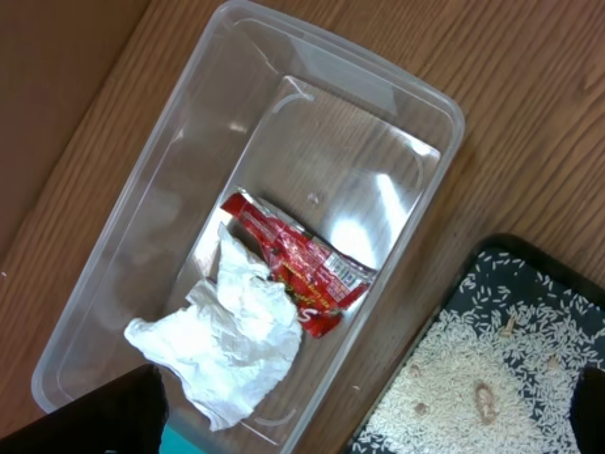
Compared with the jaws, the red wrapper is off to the left.
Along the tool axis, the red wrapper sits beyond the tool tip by 22.4 cm.
